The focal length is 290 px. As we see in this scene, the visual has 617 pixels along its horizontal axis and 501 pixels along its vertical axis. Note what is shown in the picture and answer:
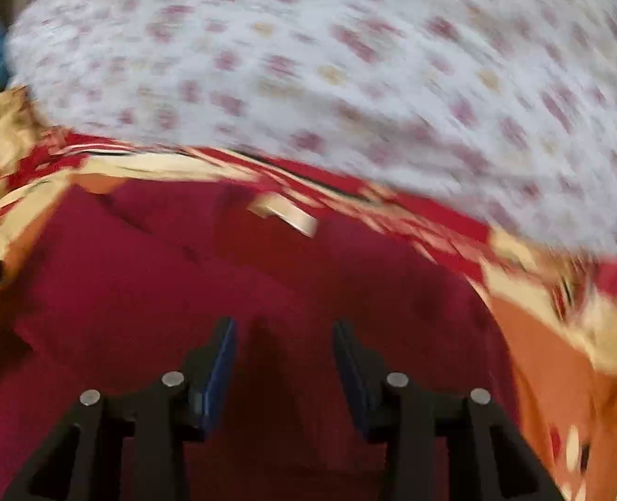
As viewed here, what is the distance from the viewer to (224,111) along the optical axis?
284 millimetres

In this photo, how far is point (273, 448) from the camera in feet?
0.379

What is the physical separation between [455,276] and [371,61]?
0.721 feet

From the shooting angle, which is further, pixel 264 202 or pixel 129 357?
pixel 264 202

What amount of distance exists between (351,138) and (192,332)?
22.9 centimetres

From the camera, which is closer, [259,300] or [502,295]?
[259,300]

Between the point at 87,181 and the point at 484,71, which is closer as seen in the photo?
the point at 484,71

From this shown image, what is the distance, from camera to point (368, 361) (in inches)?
3.54

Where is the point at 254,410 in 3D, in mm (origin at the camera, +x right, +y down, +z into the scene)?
(-26, 81, 127)

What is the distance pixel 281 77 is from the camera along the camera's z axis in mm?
255

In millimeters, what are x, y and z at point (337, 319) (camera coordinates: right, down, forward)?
(19, 43, 174)

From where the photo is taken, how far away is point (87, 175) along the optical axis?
281 millimetres

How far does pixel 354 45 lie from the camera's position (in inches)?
9.45

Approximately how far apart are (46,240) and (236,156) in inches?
8.66

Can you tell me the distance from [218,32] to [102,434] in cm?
37.3

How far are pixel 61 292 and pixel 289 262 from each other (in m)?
0.180

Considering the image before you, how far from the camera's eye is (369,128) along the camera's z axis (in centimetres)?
26.0

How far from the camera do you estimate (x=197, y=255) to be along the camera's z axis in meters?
0.201

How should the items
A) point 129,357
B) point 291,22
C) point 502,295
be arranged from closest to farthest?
1. point 129,357
2. point 502,295
3. point 291,22

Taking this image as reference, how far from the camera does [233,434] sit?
4.65 inches

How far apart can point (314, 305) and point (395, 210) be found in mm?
139

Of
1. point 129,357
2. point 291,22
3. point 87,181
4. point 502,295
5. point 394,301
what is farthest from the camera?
point 87,181

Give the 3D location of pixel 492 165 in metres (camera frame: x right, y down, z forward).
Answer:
(0.192, -0.086, 0.241)
